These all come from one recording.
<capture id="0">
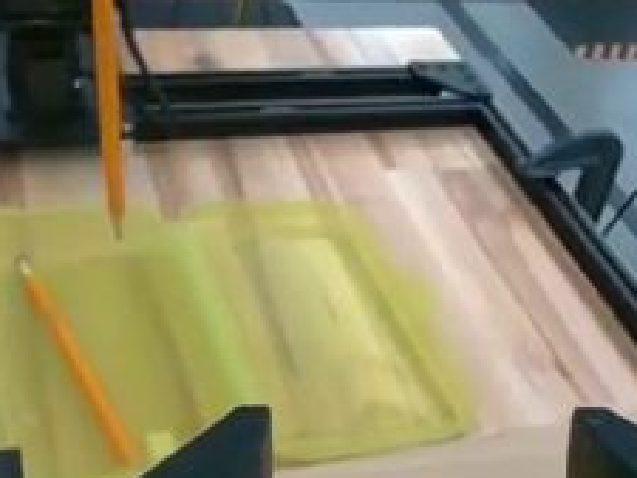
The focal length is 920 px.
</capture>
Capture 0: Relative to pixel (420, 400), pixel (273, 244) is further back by 3.7 inches.
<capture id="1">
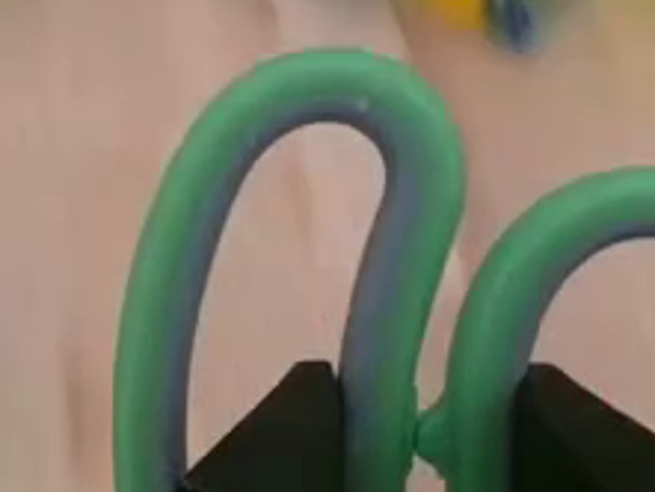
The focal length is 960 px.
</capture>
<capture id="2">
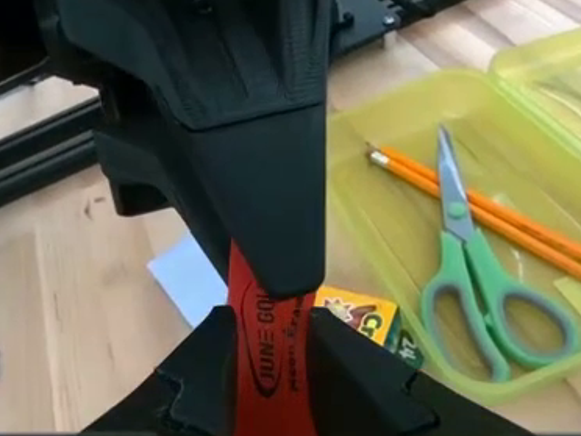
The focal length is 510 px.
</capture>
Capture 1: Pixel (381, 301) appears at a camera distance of 3.8 inches.
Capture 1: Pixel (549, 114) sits 13.3 inches from the camera.
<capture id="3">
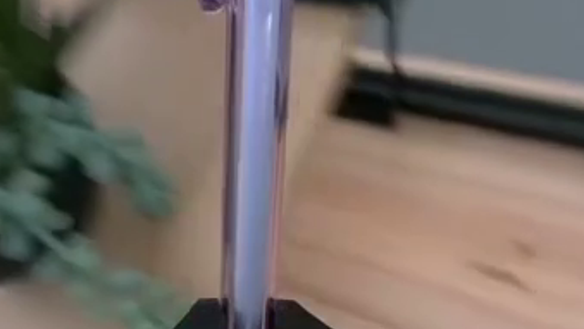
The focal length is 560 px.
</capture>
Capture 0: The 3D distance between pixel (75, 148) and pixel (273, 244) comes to 7.2 inches.
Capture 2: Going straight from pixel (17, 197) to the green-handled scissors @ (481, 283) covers 15.3 inches.
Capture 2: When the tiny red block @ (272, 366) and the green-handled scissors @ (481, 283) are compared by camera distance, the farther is the green-handled scissors.
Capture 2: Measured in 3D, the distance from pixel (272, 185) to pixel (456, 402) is 1.9 inches.
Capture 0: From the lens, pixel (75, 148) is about 28.2 inches away.
